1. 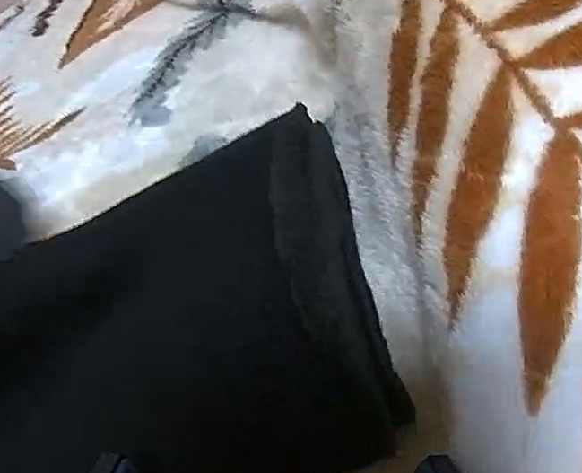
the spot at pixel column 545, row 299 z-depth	103 mm
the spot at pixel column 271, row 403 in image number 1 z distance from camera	133 mm
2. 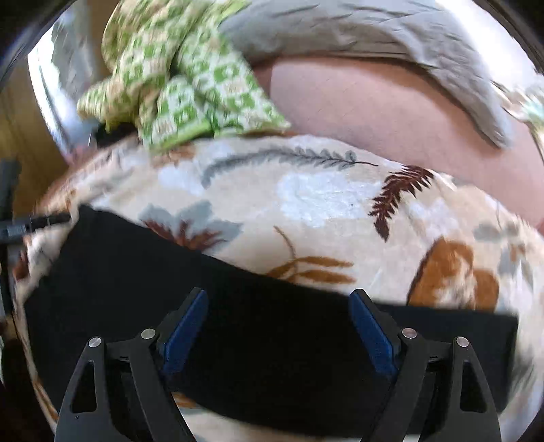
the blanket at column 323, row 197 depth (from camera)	248 mm
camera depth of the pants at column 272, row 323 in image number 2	162 mm
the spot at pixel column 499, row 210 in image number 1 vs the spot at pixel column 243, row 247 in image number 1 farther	The spot at pixel column 243, row 247 in image number 1
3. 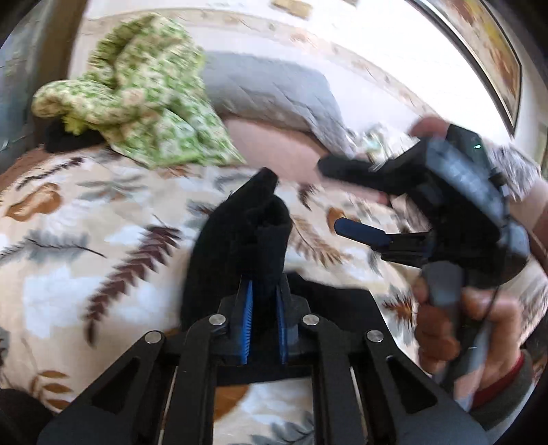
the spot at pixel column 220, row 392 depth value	154 mm
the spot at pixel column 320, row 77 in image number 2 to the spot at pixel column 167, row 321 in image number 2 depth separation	211 mm
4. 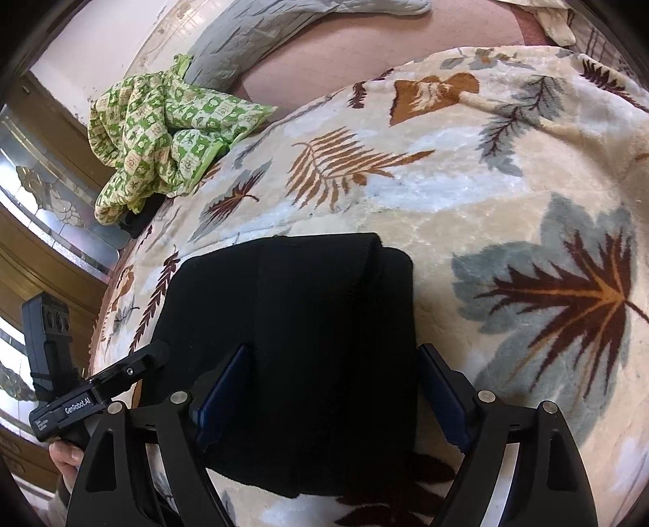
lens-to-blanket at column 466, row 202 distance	142 mm
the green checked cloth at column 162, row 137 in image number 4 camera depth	402 mm
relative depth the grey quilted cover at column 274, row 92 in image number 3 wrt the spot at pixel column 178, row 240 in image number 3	224 mm
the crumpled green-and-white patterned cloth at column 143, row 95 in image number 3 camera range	345 mm
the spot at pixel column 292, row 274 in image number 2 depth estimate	192 mm
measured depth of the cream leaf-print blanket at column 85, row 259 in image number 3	202 mm
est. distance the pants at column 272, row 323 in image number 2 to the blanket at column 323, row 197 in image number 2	158 mm
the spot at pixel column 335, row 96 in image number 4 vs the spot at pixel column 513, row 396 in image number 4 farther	The spot at pixel column 335, row 96 in image number 4
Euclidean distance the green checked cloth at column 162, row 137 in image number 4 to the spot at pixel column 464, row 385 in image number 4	649 mm
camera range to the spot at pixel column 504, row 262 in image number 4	112 mm
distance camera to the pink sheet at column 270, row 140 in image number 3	630 mm
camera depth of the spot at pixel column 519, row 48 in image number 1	122 mm
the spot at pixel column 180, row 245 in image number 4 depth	352 mm
